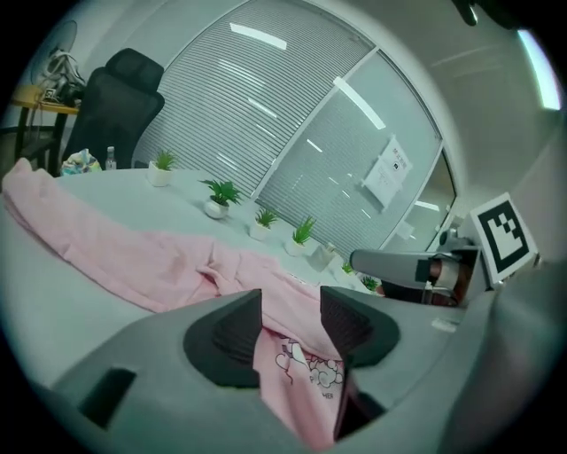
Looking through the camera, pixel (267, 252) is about 35.0 cm away.
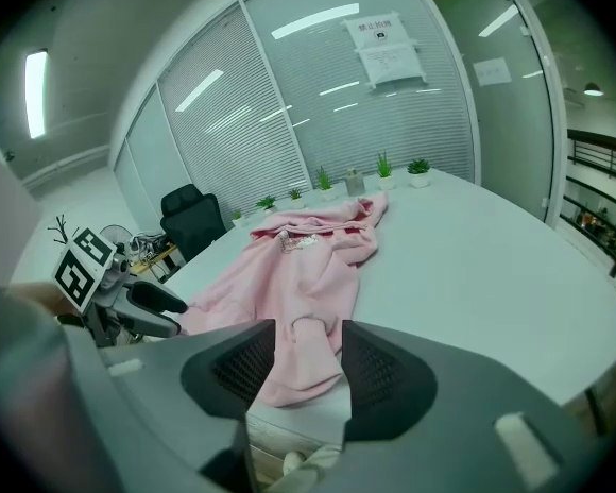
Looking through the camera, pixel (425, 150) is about 73.3 cm away.
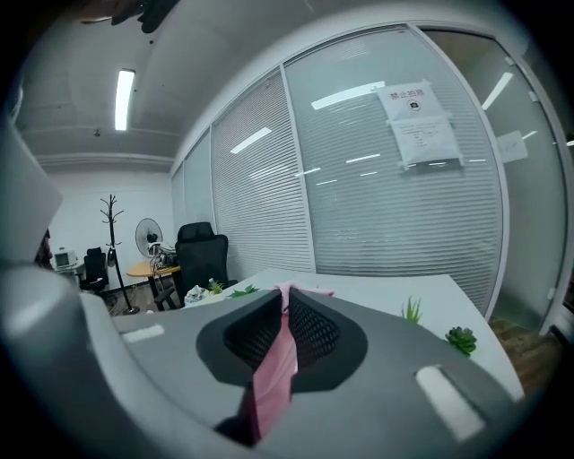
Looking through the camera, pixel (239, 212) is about 115.3 cm away.
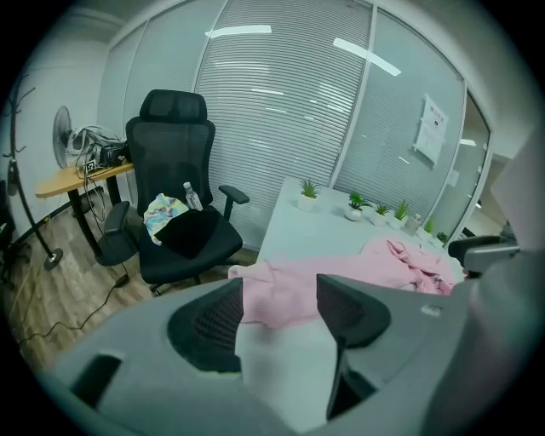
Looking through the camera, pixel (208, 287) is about 6.8 cm away.
